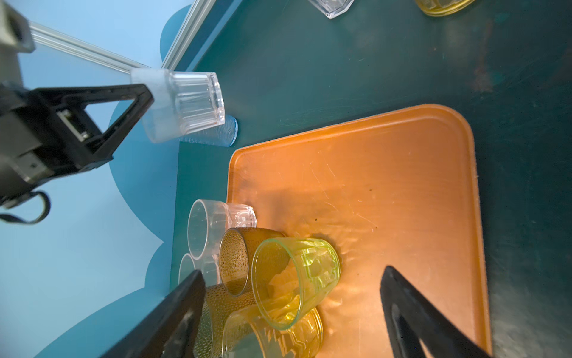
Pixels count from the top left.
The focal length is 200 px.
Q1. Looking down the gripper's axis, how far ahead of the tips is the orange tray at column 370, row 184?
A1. 4.8 inches.

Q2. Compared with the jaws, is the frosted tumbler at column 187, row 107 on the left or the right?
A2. Left.

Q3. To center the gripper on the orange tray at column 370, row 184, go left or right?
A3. Right.

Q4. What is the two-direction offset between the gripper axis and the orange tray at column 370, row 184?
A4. Right 3.6 inches; down 1.1 inches.

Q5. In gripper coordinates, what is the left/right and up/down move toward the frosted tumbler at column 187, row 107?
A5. Left 4.6 inches; up 1.4 inches.

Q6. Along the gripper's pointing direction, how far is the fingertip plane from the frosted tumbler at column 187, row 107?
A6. 7.3 inches.

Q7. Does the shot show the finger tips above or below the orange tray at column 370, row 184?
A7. Below.

